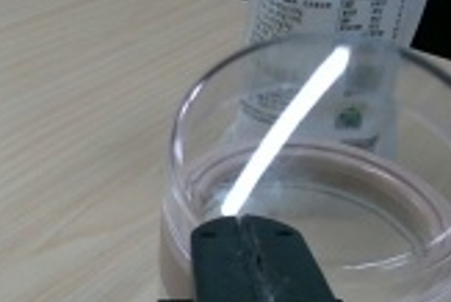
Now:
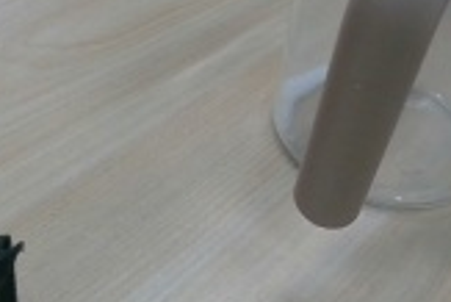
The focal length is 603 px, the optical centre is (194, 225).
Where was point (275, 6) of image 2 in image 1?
[159, 266]
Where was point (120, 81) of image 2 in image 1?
out of view
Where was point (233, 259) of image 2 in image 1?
out of view
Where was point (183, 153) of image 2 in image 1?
out of view
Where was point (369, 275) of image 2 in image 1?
out of view
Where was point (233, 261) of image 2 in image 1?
out of view
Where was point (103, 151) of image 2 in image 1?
out of view
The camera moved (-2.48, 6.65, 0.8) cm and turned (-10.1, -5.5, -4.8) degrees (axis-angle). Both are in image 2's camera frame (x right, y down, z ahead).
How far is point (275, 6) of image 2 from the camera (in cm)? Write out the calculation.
In image 1: (159, 266)
Lens distortion: small
Without the rotation = (159, 266) rotated by (10.1, 5.5, 4.8) degrees = (218, 159)
Disparity in y = 159 − 6 = 153 px
Pixels from centre = 159 − 225 = -66 px
Depth = (focal length × move down − pixels from centre × move ahead) / disparity = (603 × 6.65 − (-66) × 0.8) / 153 = (4009.95 − (-52.8)) / 153 = 4062.75 / 153 = 26.6 cm
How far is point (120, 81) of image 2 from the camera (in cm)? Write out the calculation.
In image 1: out of view, so can't triangulate
Estimated depth ≈ 22.5 cm
